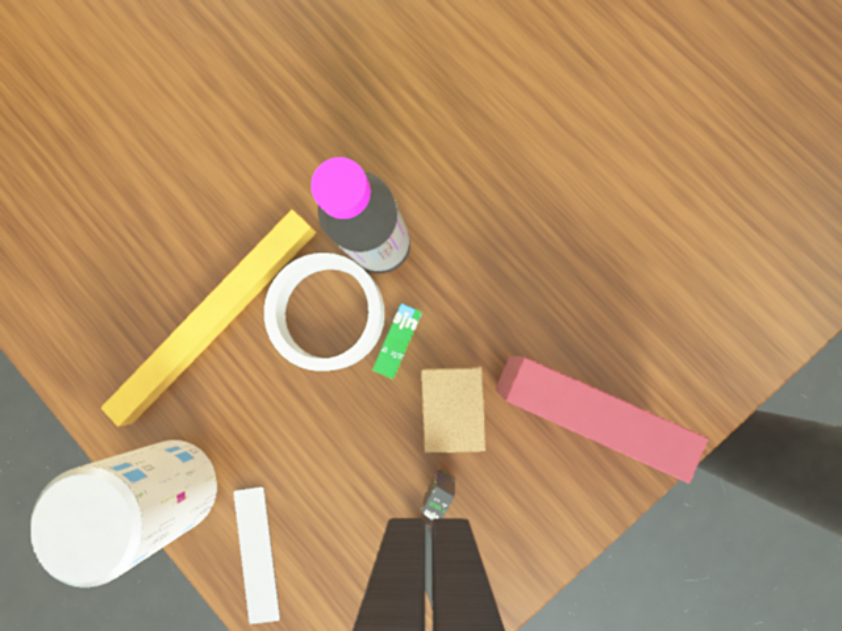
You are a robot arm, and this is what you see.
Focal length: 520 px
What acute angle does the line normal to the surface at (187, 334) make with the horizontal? 90°.
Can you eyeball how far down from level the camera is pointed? 84°.
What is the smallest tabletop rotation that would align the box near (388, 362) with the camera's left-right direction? 67°.
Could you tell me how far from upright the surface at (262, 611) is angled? 90°.
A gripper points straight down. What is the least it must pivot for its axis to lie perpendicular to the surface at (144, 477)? 90°.
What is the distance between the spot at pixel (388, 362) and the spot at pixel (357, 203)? 7 inches.
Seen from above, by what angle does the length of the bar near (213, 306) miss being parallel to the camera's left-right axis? 46°.
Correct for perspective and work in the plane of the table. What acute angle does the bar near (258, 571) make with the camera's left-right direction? 81°.
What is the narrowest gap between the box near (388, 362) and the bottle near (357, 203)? 1 inch.
